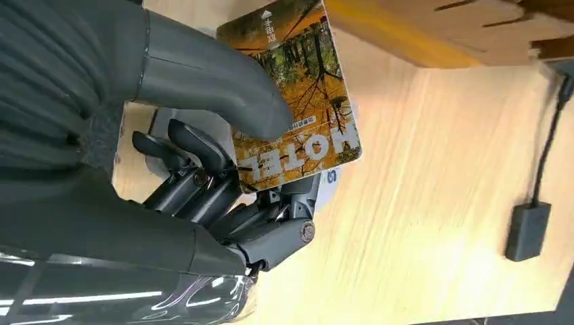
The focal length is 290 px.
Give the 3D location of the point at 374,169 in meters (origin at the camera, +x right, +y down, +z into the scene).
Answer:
(0.081, 0.005, 0.272)

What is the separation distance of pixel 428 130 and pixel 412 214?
0.091 m

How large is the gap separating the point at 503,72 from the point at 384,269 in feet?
0.849

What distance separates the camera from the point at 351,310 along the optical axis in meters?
0.302

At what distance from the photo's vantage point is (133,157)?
19.7 centimetres

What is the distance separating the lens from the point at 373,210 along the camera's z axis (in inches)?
11.18

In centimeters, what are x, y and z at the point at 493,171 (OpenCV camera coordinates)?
(26.0, 0.9, 36.6)

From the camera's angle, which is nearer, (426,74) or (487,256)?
(426,74)

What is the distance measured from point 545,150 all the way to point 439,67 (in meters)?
0.267

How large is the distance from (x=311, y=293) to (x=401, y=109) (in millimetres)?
191

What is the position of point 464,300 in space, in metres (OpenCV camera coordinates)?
(0.247, 0.190, 0.405)

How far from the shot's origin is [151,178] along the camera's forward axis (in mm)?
203

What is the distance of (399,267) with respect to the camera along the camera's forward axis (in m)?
0.323

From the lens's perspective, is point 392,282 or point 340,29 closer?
point 340,29

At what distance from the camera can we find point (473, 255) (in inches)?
15.31

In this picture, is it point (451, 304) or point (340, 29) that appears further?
point (451, 304)

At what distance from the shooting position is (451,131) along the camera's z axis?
1.020 ft

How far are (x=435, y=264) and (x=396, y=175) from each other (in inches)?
5.82

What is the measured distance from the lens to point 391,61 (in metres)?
0.254

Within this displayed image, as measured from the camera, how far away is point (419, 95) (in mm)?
278

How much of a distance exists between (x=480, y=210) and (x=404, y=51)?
0.818ft
